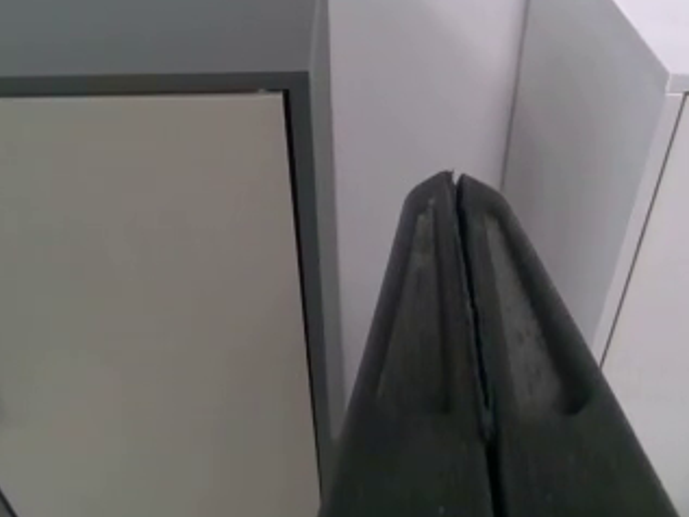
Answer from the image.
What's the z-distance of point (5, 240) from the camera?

0.445 m

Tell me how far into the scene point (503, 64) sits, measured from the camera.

0.652 m

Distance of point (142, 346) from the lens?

0.509 m

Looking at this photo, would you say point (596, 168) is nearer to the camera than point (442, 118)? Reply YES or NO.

YES

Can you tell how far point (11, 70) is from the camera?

0.374 m

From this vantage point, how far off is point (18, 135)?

0.396 m

